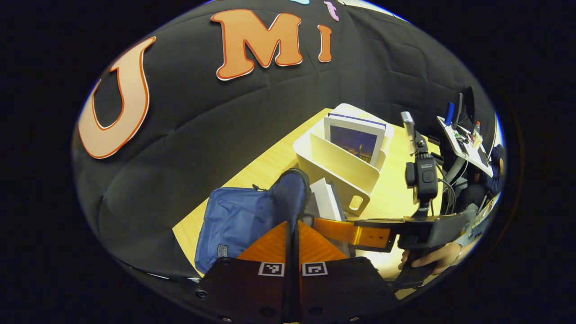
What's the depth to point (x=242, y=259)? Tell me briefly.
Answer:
71 mm.
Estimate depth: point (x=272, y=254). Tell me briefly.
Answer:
It's 79 mm away.
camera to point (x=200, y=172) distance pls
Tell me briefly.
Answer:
395 mm from the camera.
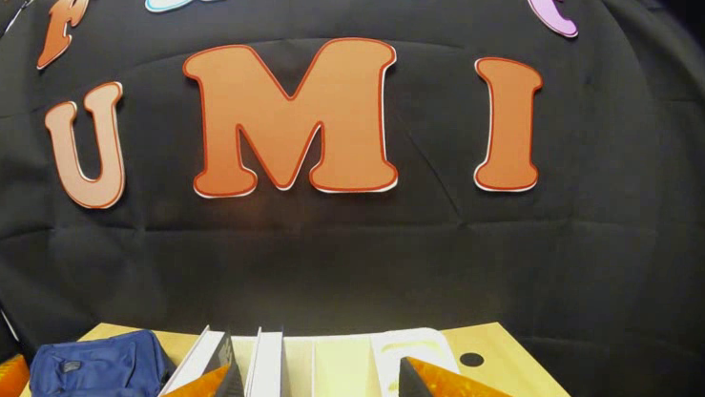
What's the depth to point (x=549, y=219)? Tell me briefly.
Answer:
604 mm.
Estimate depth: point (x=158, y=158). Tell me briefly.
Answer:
It's 496 mm away.
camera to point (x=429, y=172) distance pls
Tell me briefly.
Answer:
558 mm from the camera.
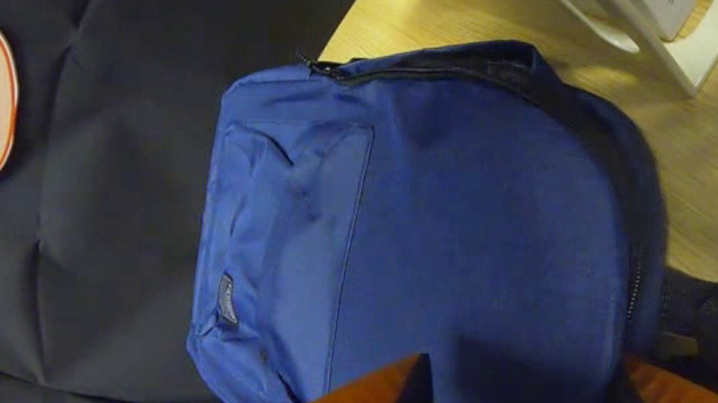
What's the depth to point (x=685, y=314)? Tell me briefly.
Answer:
132 mm.
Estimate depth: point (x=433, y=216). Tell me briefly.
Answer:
It's 208 mm away.
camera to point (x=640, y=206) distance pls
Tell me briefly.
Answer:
147 mm from the camera.
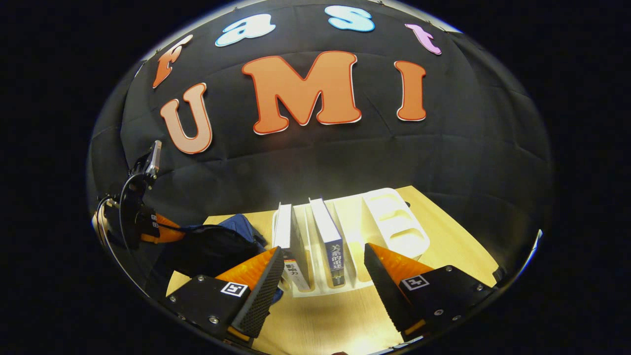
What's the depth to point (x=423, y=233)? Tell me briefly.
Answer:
288 mm.
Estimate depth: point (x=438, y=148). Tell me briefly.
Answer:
It's 600 mm away.
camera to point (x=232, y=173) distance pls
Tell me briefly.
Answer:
586 mm from the camera.
